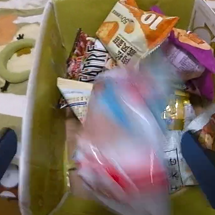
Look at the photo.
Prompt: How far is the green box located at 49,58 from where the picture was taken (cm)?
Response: 23.5cm

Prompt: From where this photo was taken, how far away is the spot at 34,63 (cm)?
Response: 19.2cm

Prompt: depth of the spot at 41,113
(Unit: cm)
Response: 19.8cm

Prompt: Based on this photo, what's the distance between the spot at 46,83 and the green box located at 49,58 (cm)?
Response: 3.7cm

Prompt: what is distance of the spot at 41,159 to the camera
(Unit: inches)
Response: 7.2in

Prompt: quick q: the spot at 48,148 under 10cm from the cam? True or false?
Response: False

